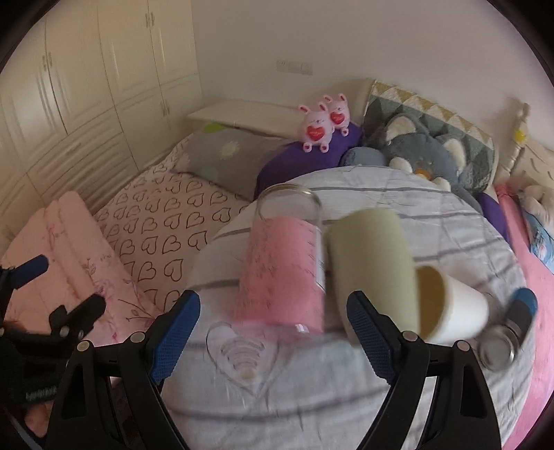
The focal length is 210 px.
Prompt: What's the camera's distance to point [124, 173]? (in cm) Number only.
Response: 133.9

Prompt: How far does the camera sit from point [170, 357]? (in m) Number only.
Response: 0.072

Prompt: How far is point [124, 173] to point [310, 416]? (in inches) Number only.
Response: 72.1

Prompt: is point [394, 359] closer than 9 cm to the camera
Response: yep

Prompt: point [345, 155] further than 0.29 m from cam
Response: yep

